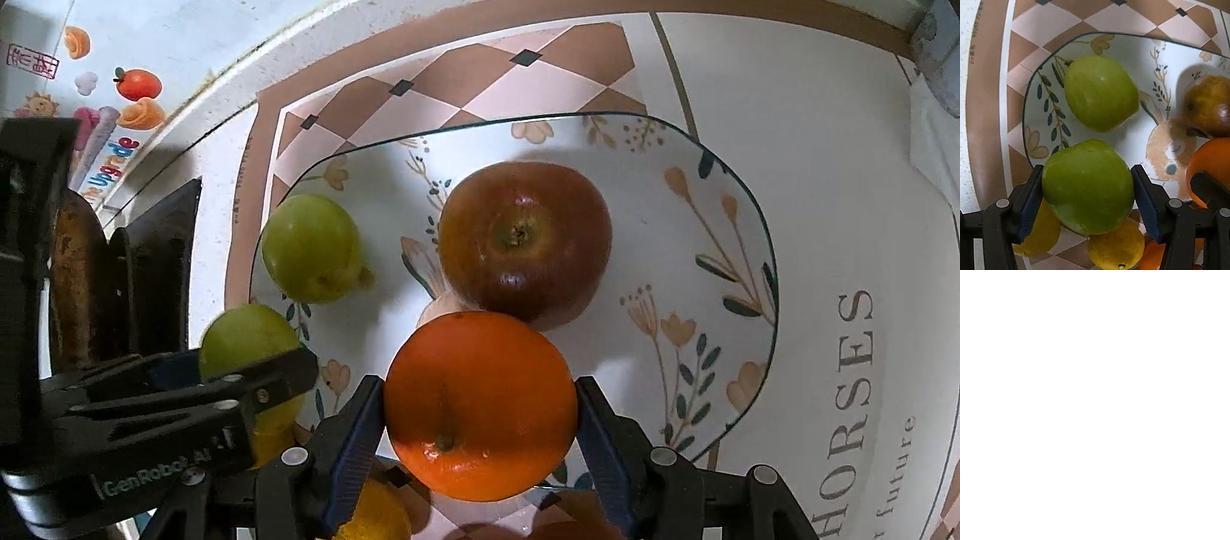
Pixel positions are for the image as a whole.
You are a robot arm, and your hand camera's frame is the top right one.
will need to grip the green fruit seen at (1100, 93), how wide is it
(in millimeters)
About 46 mm
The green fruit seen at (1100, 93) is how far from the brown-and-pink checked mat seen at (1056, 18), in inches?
About 4.3 in
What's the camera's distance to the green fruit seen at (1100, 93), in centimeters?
About 11.2 cm
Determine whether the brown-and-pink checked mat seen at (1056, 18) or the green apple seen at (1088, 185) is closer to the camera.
The green apple
